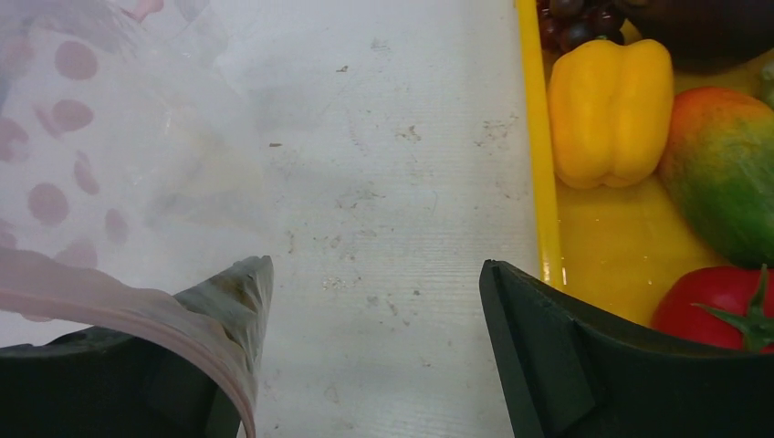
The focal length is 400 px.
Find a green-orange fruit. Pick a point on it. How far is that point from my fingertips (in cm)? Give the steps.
Where the fingertips would meet: pixel (376, 267), depth ~ 14.9 cm
Green-orange fruit: pixel (716, 166), depth ~ 20.8 cm
Ahead = object depth - fingertip depth = 20.8 - 14.9 = 5.9 cm
Right of the fingertips ~ 17.9 cm
Down from the fingertips ~ -4.6 cm
Total distance = sqrt(ahead**2 + right**2 + down**2) = sqrt(5.9**2 + 17.9**2 + (-4.6)**2) = 19.4 cm
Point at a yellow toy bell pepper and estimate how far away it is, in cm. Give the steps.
Pixel: (611, 84)
Opposite edges: (610, 41), (610, 185)
Size in pixels = 185 - 41 = 144 px
True size ~ 8.3 cm
Distance from the camera = focal length * true size / size in pixels = 400 * 8.3 / 144 = 23.1 cm
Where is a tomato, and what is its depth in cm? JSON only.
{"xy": [716, 306], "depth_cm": 18.6}
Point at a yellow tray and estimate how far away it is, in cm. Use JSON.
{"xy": [619, 246], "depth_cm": 25.7}
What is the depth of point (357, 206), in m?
0.318
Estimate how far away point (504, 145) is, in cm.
29.9
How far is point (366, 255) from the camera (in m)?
0.305
